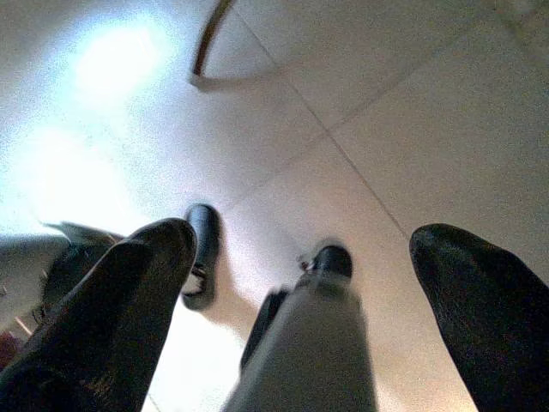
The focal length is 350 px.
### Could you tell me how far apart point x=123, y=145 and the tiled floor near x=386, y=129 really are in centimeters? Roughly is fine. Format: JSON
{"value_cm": 47}

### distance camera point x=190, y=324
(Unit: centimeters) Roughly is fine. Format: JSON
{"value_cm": 63}

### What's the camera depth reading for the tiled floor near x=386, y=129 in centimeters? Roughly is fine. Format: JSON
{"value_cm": 58}

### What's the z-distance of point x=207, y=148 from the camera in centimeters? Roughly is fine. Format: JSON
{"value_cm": 61}

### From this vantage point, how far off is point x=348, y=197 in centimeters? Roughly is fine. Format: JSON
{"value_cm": 59}

